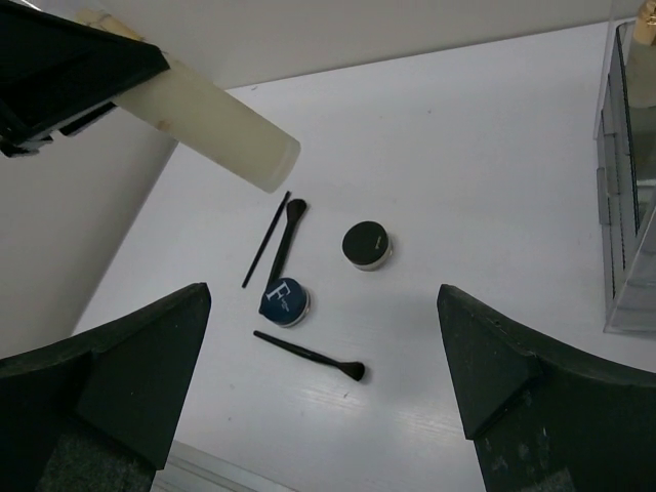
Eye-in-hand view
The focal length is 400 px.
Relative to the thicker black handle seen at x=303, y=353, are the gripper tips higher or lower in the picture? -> The gripper tips are higher in the picture.
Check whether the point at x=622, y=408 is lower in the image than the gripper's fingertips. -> Yes.
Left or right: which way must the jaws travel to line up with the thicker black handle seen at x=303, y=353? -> Should be left.
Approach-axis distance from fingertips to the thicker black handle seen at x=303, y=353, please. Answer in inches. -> Something like 5.4 in.
